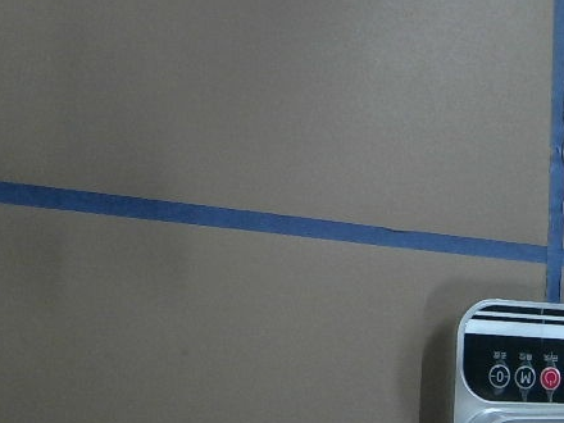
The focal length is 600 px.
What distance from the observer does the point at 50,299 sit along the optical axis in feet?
0.93

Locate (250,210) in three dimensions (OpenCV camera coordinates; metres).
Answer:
(-0.016, 0.000, 0.304)

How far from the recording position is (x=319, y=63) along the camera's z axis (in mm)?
320

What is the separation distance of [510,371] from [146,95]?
0.756 ft

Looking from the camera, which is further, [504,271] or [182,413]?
[504,271]

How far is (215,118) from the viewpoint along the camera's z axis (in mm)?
307

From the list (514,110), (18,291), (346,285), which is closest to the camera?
(18,291)

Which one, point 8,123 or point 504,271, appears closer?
point 8,123

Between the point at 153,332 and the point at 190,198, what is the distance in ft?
0.22

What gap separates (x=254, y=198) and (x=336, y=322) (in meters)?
0.08

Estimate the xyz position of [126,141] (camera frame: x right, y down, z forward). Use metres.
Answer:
(-0.075, -0.034, 0.298)

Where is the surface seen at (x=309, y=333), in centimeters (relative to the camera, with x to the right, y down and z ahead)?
(1.4, 6.2, 30.0)

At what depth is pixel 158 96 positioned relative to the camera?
11.94 inches

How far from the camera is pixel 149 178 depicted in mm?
297

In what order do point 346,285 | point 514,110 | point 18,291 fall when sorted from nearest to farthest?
1. point 18,291
2. point 346,285
3. point 514,110

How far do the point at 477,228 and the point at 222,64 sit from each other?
162 mm

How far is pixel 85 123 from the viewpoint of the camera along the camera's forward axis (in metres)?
0.29

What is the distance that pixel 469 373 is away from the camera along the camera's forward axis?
11.51 inches

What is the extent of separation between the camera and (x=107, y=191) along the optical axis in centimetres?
29.3

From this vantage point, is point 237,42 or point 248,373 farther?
point 237,42

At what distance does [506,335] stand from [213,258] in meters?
0.15

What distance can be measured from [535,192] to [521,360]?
96mm

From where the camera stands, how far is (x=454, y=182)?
12.76 inches
